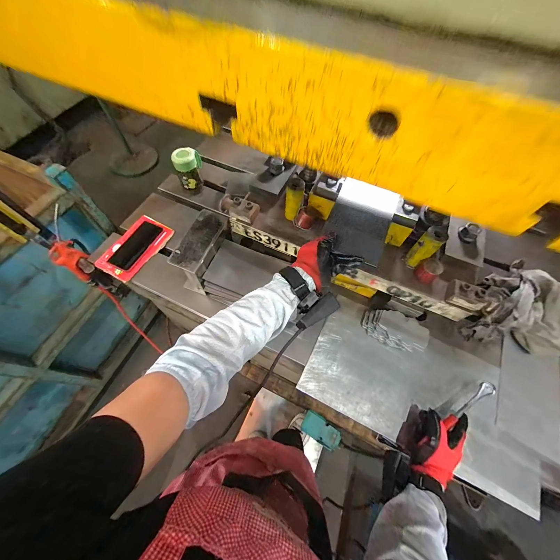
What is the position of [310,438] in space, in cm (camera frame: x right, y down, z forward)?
(14.5, 76.1, 120.2)

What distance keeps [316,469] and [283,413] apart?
11.12 inches

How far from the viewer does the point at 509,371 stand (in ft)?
1.948

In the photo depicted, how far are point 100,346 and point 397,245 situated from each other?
1.455 meters

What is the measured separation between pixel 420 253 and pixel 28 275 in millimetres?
1174

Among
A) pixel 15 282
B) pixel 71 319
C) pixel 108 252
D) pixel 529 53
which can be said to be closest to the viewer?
pixel 529 53

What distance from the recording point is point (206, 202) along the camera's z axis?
89.6 centimetres

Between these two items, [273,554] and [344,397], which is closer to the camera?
[273,554]

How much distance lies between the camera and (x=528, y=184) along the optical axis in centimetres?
17.8

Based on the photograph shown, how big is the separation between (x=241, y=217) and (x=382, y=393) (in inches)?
20.33

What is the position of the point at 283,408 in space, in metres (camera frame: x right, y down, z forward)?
(0.020, 0.698, 1.359)

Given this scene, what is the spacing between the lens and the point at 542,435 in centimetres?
53.8

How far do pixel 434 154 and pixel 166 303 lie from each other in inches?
27.92

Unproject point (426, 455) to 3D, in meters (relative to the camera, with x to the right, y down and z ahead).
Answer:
(0.263, 0.314, 0.448)

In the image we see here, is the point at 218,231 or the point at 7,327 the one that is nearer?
the point at 218,231

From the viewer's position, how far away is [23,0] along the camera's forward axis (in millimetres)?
346

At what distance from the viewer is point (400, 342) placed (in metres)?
0.570

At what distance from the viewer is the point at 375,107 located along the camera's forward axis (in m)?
0.180

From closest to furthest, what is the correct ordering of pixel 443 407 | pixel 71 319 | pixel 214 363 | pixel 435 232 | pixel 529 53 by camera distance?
pixel 529 53 < pixel 214 363 < pixel 435 232 < pixel 443 407 < pixel 71 319

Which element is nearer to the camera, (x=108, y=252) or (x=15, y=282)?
(x=108, y=252)

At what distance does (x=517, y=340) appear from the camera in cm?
60.9

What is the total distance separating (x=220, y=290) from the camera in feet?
2.059

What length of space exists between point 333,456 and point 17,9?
5.330 feet
